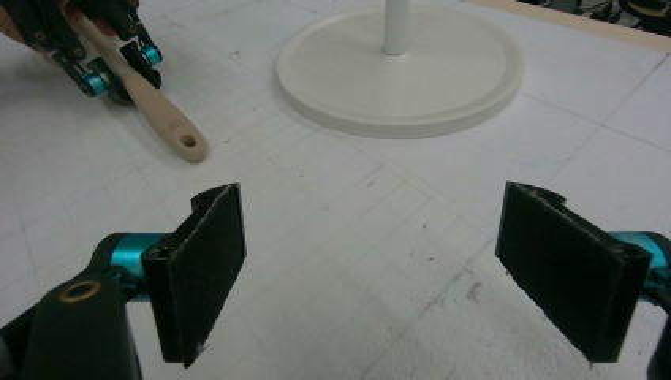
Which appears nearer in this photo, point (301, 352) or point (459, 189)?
point (301, 352)

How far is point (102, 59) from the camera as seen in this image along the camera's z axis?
267 millimetres

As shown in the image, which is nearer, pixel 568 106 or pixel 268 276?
pixel 268 276

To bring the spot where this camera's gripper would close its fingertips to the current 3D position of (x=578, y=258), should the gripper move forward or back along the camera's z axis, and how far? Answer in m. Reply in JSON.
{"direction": "back", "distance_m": 0.040}

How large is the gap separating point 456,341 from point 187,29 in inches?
16.41

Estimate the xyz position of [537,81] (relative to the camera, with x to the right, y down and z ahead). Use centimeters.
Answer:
(16.0, -8.5, 27.0)

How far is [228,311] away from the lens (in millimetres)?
162

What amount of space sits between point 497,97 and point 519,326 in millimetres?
159

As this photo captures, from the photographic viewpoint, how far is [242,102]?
282 millimetres

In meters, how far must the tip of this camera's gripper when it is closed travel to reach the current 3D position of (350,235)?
0.08

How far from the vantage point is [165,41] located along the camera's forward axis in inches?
14.83

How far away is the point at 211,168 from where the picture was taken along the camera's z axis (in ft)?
0.76

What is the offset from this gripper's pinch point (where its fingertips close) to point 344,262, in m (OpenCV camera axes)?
(-0.004, 0.030, 0.063)

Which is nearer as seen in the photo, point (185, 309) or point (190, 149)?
point (185, 309)

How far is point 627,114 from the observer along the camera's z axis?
0.23 m

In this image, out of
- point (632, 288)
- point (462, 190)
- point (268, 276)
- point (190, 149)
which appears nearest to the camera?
point (632, 288)

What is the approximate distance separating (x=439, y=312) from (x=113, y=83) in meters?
0.29

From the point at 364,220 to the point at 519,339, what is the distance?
0.09 metres

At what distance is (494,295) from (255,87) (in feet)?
0.79

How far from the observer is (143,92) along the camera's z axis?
262mm

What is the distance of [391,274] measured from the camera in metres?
0.17

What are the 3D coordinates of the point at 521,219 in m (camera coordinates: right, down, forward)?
(0.050, 0.008, 0.091)

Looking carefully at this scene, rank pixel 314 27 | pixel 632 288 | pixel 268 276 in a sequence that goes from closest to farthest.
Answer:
1. pixel 632 288
2. pixel 268 276
3. pixel 314 27

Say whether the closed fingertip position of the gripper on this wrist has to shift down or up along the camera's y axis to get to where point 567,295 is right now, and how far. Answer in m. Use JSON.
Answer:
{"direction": "down", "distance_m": 0.017}

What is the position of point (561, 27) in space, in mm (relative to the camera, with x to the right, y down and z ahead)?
(217, -156, 328)

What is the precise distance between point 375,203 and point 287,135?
0.09 m

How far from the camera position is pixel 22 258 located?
19.3cm
